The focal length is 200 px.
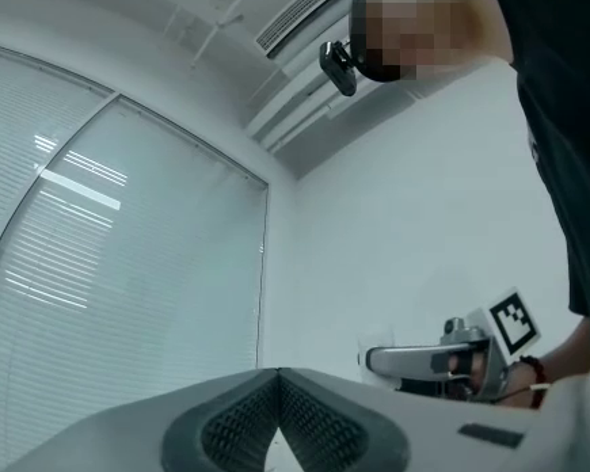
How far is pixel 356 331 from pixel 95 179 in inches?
51.44

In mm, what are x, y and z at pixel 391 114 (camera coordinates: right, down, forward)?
(698, -883, 1346)

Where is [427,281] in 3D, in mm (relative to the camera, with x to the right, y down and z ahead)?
(565, 176, 782)

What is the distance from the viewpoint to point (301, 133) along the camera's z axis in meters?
2.071

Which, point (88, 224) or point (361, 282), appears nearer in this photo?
point (88, 224)

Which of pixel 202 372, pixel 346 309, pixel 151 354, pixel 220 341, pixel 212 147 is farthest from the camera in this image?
pixel 212 147

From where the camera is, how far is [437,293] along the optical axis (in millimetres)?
734

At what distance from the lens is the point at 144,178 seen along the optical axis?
0.770 meters

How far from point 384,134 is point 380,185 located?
434 mm

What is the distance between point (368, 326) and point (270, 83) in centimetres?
191.5

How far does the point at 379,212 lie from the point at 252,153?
959 mm

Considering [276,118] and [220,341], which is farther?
[276,118]

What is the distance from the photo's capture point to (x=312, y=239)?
4.320 feet

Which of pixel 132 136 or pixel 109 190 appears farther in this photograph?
pixel 132 136

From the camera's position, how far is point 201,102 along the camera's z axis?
125.8 centimetres

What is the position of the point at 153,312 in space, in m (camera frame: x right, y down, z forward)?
(-0.502, 0.265, 0.592)

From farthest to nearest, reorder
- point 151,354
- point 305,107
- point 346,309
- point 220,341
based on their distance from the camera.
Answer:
point 305,107 > point 346,309 > point 220,341 > point 151,354

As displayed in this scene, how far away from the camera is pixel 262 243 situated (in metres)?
1.167

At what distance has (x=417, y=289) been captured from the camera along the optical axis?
79.5 cm

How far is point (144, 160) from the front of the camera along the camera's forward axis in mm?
800

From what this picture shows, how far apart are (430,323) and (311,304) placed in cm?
60.8

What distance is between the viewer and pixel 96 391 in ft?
1.096

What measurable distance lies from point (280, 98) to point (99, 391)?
1781mm
